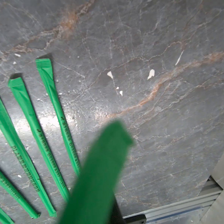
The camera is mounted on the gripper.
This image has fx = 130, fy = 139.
Is the spot at <162, 152> more distant from the camera than 500 mm?
A) No
B) Yes
Answer: A) No
Please report the distance between the lens and the laid straws at <16, 149>.
A) 140 mm
B) 91 mm
C) 59 mm
Answer: A) 140 mm
Taking 300 mm as the threshold, is the spot at <141, 108> beyond it from the camera?
A) No
B) Yes
Answer: A) No
What is the distance between the camera and the spot at <75, 163>?
A) 177 mm
B) 253 mm
Answer: A) 177 mm
